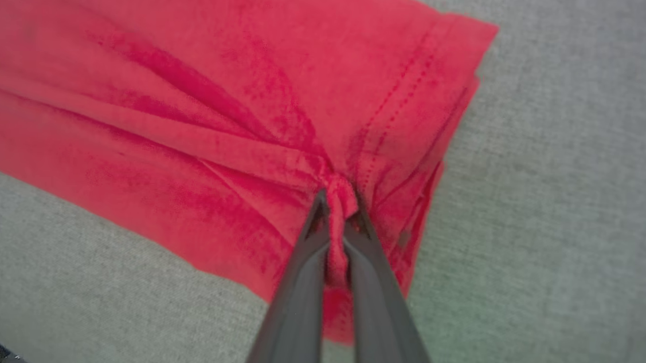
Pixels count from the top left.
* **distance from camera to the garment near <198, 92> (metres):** 0.117
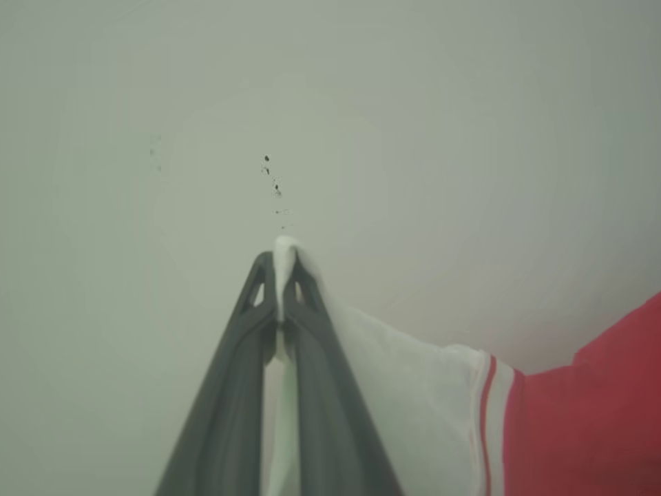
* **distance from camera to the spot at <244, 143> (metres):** 0.412
